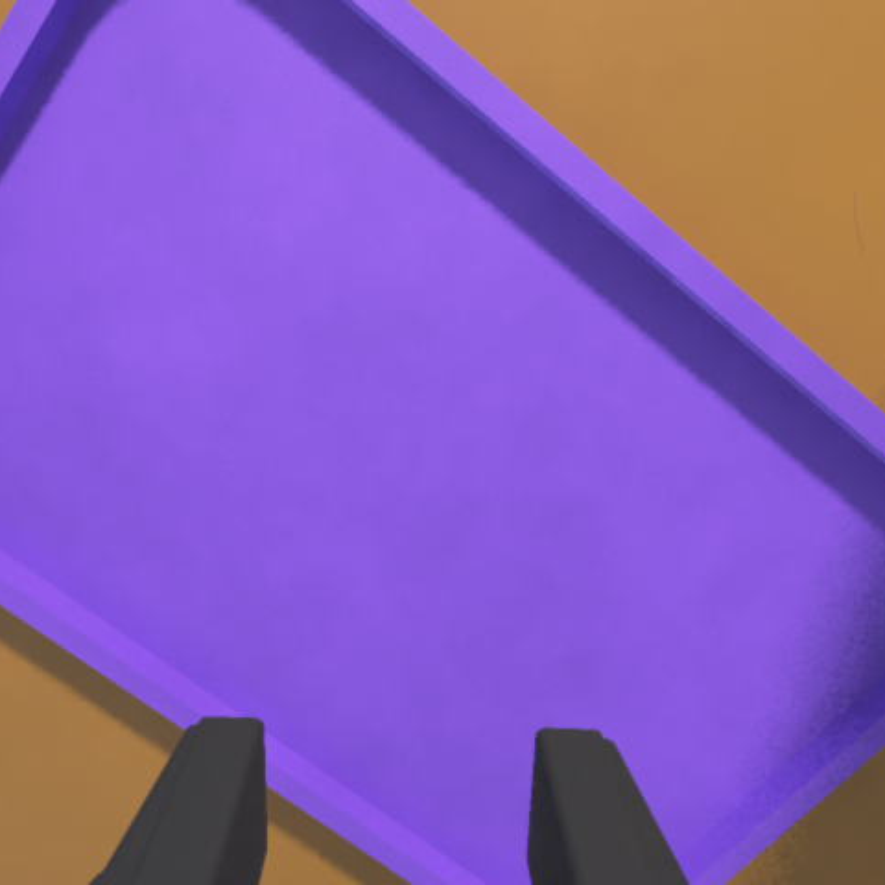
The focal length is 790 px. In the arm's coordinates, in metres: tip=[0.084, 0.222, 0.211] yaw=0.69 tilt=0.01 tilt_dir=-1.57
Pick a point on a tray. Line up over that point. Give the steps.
Tray: pixel (384, 436)
Where the gripper would land: (408, 479)
Gap right in the picture ≈ -0.008 m
Gap up in the picture ≈ 0.013 m
Picture right, in the arm's axes = (cos(yaw), sin(yaw)) = (cos(0.69), sin(0.69)) = (0.771, 0.637)
Picture up, in the arm's axes = (-sin(yaw), cos(yaw)) = (-0.637, 0.771)
Move = gap right * picture right + gap up * picture up = -0.008 * (0.771, 0.637) + 0.013 * (-0.637, 0.771) = (-0.014, 0.005) m
Target = tip + move = (0.084, 0.222) + (-0.014, 0.005) = (0.070, 0.227) m
Distance to move = sqrt((-0.014)^2 + 0.005^2) = 0.015 m
Lined up before the move (within 0.02 m)? 0.015 < 0.02, so yes
